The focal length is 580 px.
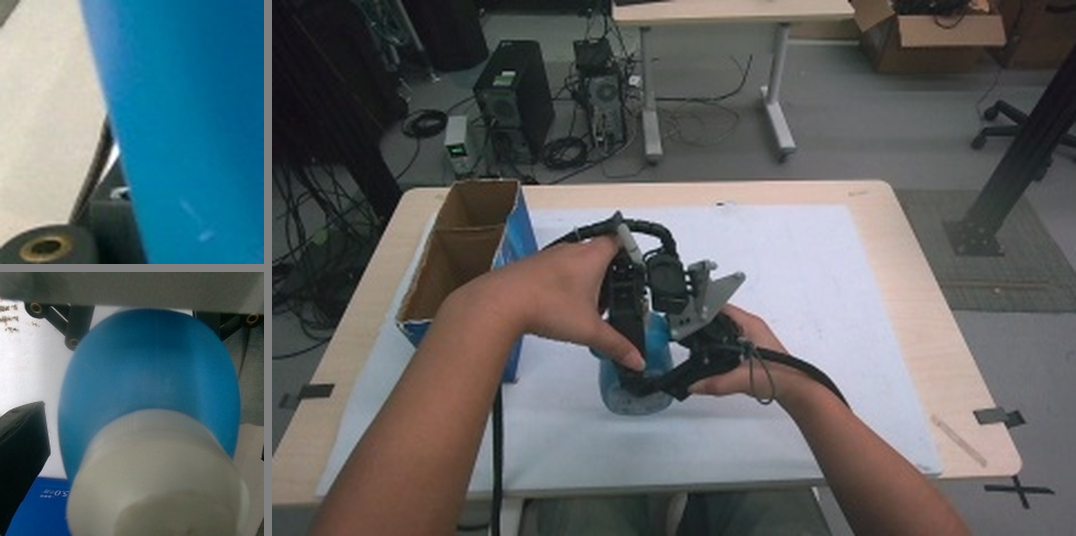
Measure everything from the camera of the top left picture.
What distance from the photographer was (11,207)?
43.16 inches

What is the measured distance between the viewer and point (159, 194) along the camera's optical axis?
0.191 feet

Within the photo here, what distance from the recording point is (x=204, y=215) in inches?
2.19

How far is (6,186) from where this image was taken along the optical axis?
44.53 inches

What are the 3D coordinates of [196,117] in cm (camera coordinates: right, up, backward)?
(0.5, 0.1, -4.8)

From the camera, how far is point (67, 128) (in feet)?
3.943

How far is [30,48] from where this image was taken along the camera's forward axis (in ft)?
4.603

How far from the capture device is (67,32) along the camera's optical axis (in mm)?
1422

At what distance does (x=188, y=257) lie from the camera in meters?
0.062

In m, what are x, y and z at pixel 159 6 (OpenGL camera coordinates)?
(0.002, 0.009, -0.042)

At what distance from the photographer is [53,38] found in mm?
1414

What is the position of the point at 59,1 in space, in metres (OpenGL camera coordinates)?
(-0.173, 0.328, -1.514)

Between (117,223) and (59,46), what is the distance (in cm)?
132.7
